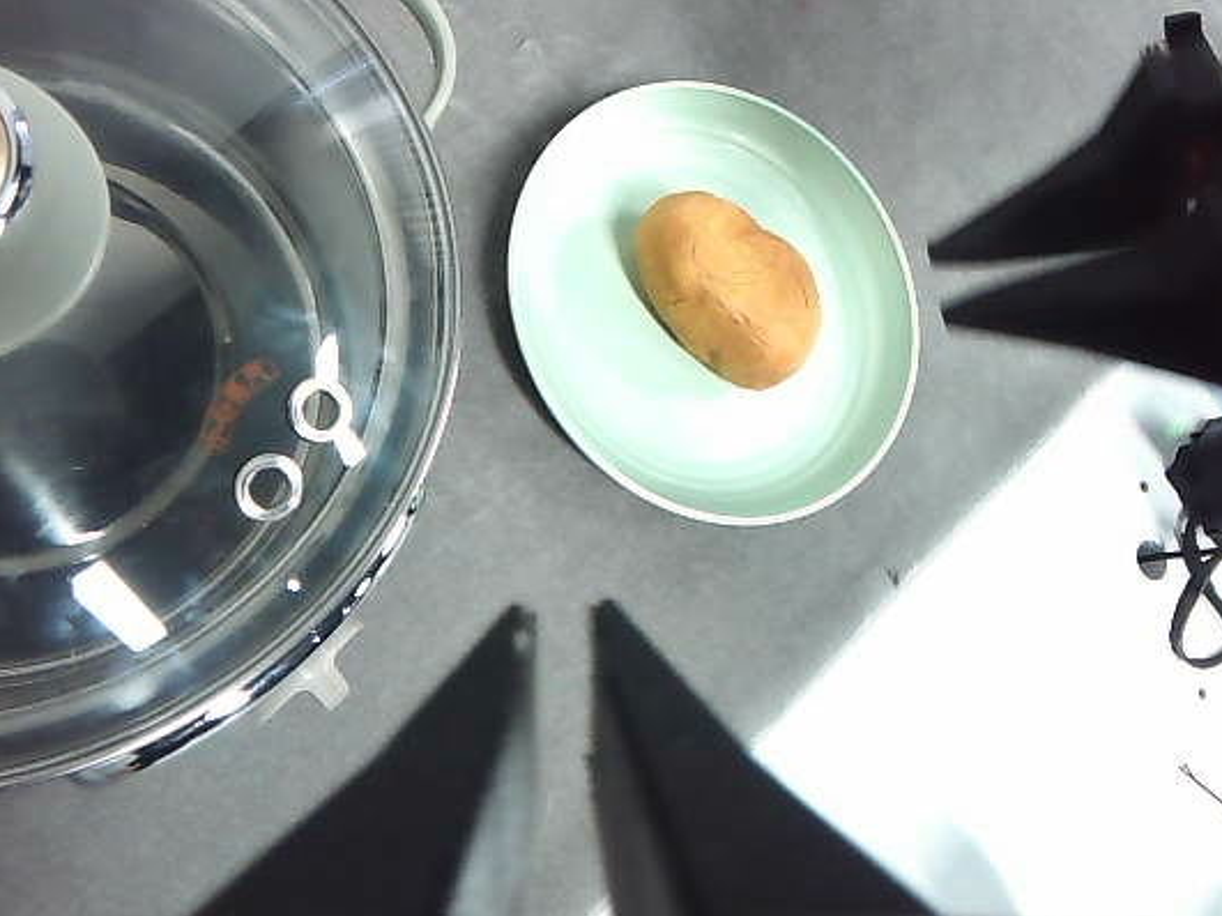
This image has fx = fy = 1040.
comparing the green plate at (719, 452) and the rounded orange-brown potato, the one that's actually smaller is the rounded orange-brown potato.
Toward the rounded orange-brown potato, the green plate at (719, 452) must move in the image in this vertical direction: up.
